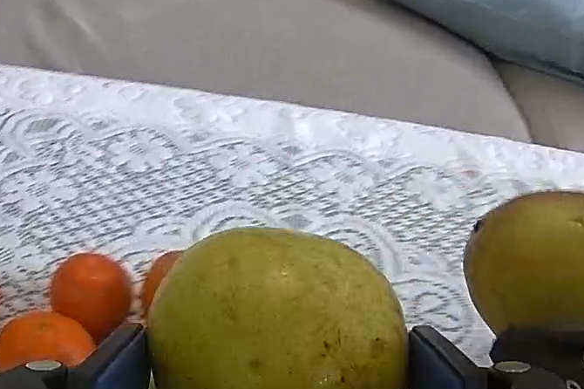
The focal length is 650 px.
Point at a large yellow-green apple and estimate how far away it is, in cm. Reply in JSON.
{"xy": [277, 333], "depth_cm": 12.2}
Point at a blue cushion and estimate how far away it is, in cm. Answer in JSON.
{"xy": [553, 10], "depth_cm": 73.4}
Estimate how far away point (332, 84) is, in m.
0.637
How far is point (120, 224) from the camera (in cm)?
40.0
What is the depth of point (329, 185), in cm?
47.7
